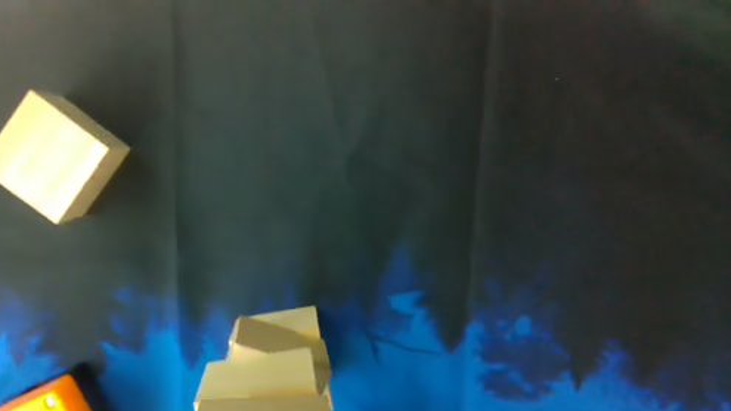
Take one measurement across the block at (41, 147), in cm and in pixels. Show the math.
Real span ≈ 7.1 cm
Endpoints: (6, 123), (100, 189)
Span in pixels = √((100 − 6)² + (189 − 123)²) = 115 px
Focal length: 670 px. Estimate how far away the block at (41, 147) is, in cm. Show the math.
Distance from the camera = focal length × real span / span in pixels = 670 × 7.1 / 115 = 41.4 cm
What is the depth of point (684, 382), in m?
0.498
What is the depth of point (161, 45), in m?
0.463
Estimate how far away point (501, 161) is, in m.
0.473
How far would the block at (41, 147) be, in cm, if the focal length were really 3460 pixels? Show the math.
Distance from the camera = focal length × real span / span in pixels = 3460 × 7.1 / 115 = 213.6 cm
